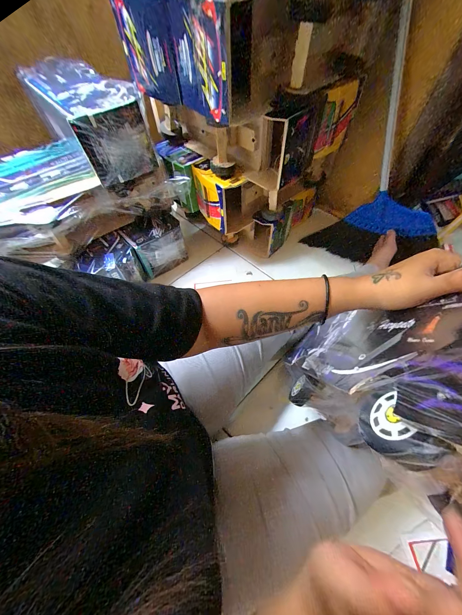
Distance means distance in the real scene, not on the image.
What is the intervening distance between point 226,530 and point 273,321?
267 mm

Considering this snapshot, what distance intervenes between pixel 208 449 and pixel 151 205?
588mm

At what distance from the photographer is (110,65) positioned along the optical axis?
1.874 feet

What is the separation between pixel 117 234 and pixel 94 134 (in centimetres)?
24.1

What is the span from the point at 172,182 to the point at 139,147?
10.1cm

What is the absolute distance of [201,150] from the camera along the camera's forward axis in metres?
0.627

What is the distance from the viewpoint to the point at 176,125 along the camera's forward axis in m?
0.605

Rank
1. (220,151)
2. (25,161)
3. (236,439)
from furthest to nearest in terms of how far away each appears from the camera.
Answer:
1. (25,161)
2. (220,151)
3. (236,439)

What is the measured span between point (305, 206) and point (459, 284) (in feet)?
2.351

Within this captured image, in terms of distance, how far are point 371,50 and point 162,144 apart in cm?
51.4

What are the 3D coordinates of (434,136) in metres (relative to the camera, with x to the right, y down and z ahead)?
(0.539, -0.453, 0.618)

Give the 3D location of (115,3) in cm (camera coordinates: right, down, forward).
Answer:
(-18.7, -49.4, 37.9)

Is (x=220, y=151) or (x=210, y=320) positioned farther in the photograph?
(x=220, y=151)

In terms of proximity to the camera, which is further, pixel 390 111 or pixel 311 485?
pixel 390 111

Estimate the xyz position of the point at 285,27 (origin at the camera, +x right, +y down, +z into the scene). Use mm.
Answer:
(78, -400, 333)

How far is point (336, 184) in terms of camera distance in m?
0.768

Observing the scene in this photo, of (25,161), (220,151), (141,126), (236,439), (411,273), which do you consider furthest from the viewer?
(25,161)

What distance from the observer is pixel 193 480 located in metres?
0.328

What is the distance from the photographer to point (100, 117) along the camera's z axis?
442 mm

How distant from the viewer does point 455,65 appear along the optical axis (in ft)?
1.633

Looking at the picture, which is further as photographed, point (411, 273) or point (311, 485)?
point (311, 485)

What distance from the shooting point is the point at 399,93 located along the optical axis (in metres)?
0.553

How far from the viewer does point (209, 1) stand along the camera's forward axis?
11.93 inches
